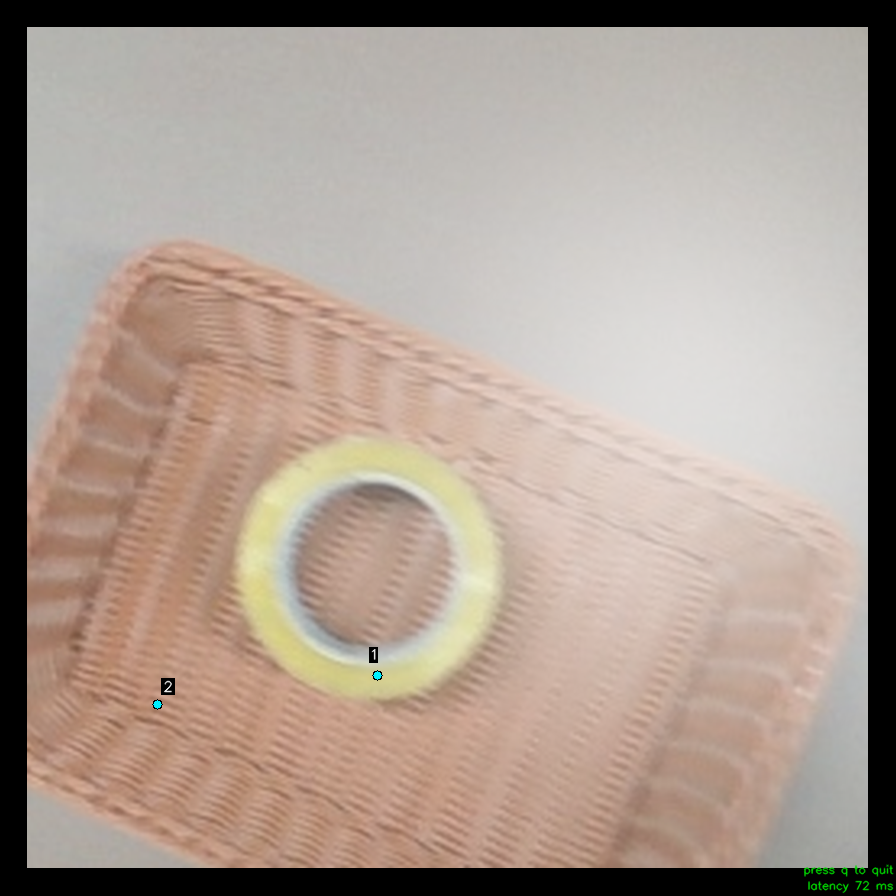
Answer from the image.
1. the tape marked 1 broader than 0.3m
no
